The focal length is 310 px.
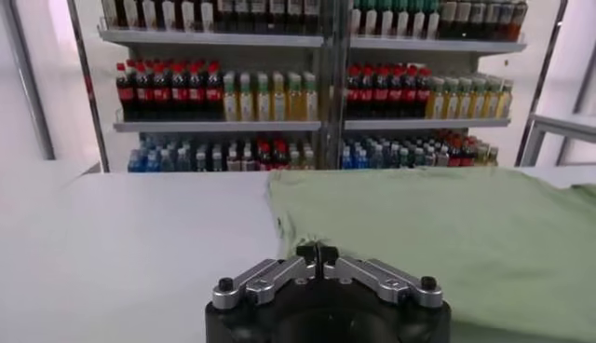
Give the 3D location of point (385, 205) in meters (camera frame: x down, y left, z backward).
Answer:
(0.054, -0.141, -0.505)

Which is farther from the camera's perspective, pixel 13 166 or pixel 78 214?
pixel 13 166

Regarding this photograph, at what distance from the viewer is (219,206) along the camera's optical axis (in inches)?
18.88

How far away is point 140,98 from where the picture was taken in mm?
1270

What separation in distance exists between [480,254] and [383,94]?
1151 millimetres

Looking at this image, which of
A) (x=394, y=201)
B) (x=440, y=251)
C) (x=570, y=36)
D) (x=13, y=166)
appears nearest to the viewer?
(x=440, y=251)

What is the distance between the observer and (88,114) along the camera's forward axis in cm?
190.4

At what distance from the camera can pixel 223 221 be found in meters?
0.443

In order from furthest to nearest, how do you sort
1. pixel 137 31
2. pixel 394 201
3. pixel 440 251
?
1. pixel 137 31
2. pixel 394 201
3. pixel 440 251

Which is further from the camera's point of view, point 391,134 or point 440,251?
point 391,134

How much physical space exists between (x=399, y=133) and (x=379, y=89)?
0.418 meters

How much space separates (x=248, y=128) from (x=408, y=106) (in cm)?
77.8

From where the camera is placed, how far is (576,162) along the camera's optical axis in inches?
96.06

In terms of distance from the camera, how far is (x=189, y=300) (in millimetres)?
303

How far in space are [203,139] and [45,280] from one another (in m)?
1.289

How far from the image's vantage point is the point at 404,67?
1494 millimetres

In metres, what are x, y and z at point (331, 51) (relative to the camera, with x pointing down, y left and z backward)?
(-0.491, -0.128, -1.239)

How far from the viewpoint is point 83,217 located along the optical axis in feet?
1.433

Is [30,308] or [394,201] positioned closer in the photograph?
[30,308]

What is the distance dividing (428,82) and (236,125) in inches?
36.62

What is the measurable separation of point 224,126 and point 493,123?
1318 mm

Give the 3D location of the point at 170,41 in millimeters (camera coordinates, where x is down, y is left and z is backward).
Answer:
(-531, 521, -1230)

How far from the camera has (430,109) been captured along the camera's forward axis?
1.494 meters
